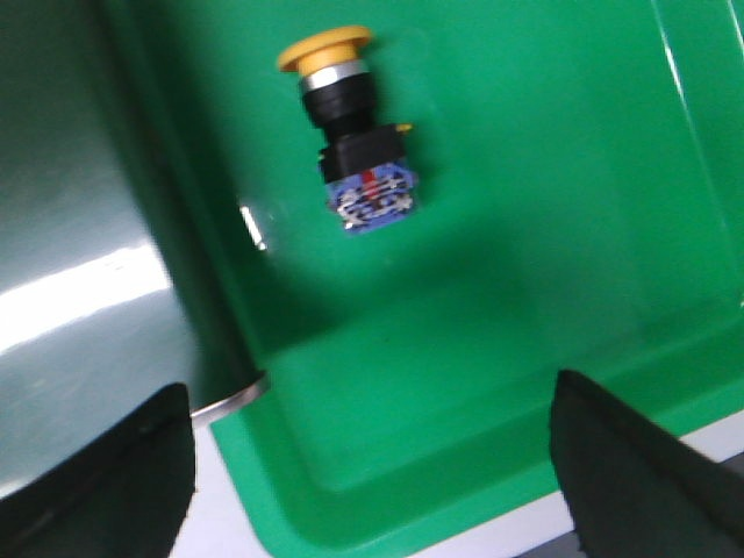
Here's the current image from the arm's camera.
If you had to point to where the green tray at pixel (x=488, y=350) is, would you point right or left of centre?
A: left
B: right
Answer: B
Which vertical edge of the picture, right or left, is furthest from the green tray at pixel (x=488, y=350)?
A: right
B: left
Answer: B
